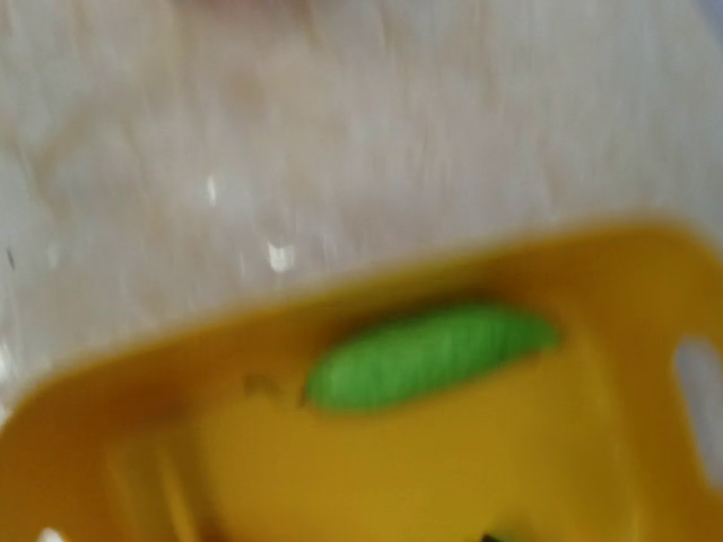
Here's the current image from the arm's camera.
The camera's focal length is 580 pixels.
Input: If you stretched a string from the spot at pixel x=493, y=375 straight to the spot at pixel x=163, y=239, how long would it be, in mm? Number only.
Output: 196
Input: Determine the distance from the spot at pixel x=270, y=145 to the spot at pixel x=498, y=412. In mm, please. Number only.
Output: 198
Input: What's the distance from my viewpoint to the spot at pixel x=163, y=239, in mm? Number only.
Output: 304
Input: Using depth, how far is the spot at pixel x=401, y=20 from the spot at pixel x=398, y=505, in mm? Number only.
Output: 296
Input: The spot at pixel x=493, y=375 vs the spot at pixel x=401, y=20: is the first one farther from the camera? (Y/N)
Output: N
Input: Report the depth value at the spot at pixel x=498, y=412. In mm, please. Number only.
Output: 308
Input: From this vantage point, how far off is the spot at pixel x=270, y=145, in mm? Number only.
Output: 326
